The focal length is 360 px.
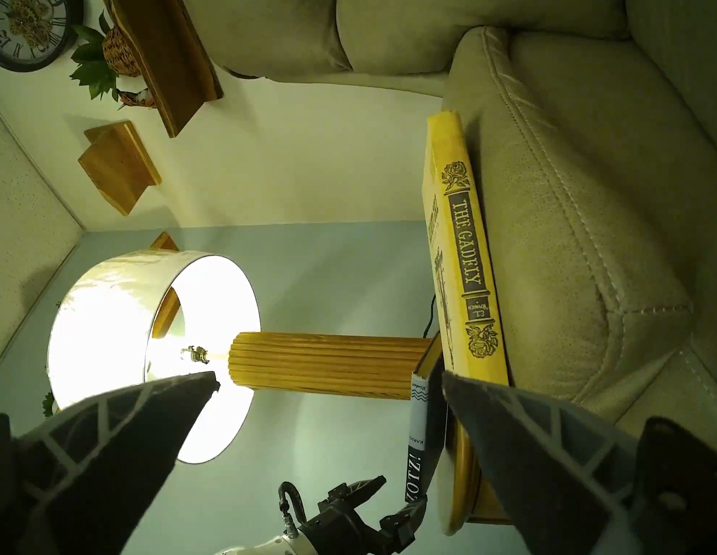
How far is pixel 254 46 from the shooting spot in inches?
21.31

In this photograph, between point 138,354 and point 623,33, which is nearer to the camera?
point 623,33

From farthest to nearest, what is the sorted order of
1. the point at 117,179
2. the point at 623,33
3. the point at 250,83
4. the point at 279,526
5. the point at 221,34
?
the point at 117,179 > the point at 250,83 > the point at 279,526 > the point at 221,34 > the point at 623,33

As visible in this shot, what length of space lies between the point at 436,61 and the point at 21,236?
1.950m

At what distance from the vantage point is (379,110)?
112.8cm

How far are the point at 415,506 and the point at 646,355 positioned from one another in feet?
1.295

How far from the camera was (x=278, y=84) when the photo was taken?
42.89 inches

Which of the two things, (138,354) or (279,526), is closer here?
(138,354)

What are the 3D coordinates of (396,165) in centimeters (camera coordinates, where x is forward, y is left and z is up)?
(128.6, -13.9, 40.7)

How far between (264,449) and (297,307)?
0.501m

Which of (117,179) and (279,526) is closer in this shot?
(279,526)

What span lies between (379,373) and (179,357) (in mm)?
465

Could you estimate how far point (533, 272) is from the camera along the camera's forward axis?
0.178 meters

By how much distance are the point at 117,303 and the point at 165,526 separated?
68.9cm

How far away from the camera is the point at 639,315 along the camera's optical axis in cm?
13.0

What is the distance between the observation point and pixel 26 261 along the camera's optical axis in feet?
4.660

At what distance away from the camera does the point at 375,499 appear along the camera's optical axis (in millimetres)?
842

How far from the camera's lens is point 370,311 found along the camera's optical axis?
4.030 feet

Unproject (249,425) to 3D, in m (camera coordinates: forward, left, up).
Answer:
(0.997, 0.320, -0.440)

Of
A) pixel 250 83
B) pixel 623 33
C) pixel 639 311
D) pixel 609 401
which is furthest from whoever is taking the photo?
pixel 250 83

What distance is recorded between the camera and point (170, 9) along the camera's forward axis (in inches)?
34.24

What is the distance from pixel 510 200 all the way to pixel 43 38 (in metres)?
1.520

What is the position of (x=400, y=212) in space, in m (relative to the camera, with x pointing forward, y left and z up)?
(1.460, -0.176, 0.268)
